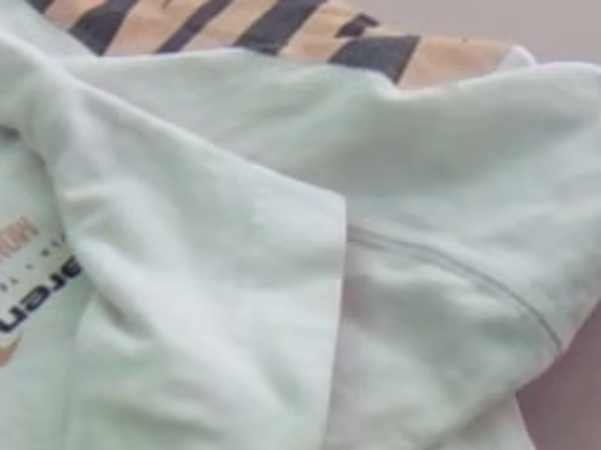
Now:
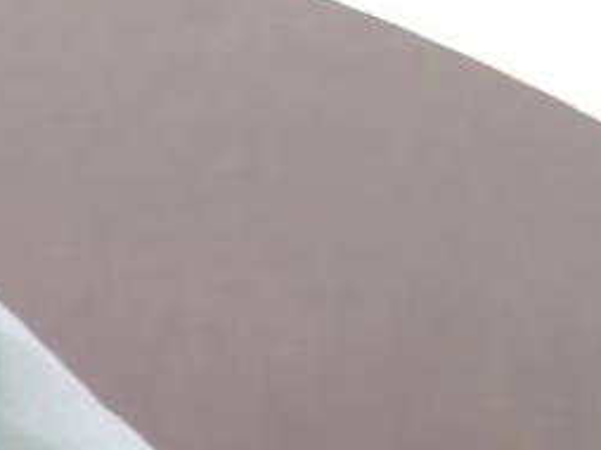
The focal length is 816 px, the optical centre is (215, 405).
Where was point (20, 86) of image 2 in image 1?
out of view
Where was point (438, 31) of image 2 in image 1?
out of view
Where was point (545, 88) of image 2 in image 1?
out of view
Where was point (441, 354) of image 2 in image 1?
out of view
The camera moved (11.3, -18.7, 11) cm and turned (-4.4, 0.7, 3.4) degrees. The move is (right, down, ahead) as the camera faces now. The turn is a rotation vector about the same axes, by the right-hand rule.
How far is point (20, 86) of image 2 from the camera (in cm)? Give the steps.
In image 1: out of view, so can't triangulate
Depth by eye ≈ 24.5 cm
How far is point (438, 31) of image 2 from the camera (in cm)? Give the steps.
In image 1: out of view, so can't triangulate
Depth by eye ≈ 25.6 cm
